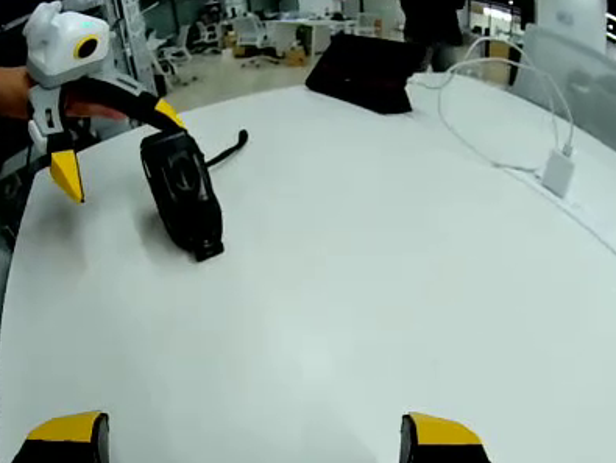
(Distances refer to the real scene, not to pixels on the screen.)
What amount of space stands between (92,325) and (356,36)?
637 millimetres

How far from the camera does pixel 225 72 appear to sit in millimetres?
3705

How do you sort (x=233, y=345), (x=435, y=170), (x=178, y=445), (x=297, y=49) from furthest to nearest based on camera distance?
(x=297, y=49), (x=435, y=170), (x=233, y=345), (x=178, y=445)

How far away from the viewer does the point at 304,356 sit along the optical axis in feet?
0.607

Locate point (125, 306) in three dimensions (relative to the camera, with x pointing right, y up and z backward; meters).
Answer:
(-0.132, -0.054, -0.210)

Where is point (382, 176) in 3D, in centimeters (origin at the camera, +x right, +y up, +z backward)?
(8.1, 5.8, -34.5)

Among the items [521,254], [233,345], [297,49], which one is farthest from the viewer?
[297,49]

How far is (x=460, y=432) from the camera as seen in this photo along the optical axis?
0.273 feet

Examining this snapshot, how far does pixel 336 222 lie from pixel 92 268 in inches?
8.65

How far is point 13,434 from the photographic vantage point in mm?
115

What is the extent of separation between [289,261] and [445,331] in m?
0.124

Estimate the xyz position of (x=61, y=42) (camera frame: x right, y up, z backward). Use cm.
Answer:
(-20.1, 17.1, -19.0)

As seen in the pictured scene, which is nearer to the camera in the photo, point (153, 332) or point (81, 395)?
point (81, 395)

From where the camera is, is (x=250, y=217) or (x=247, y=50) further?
(x=247, y=50)

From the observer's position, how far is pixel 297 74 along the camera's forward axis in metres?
3.452

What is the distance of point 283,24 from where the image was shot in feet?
12.150

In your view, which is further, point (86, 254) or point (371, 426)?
point (86, 254)

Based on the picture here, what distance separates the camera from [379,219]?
0.287 metres

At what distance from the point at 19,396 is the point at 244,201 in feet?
0.852

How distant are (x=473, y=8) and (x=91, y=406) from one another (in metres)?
6.380

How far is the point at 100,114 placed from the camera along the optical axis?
0.285 m

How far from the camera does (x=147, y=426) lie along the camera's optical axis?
0.466ft

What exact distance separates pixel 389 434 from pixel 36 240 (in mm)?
389
